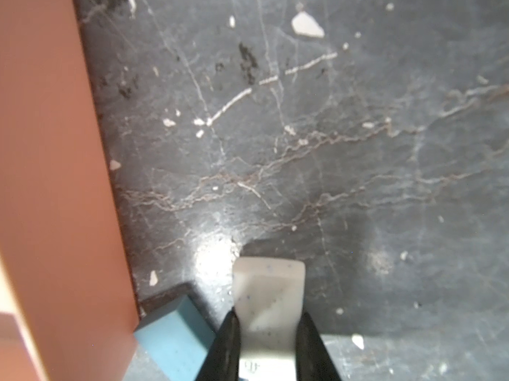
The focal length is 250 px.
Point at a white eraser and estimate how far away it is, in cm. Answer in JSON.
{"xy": [267, 279], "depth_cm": 8.8}
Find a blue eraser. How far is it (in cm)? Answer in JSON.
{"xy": [173, 332], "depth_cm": 9.6}
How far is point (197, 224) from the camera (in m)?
0.091
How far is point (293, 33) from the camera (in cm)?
7.1
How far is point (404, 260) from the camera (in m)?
0.085
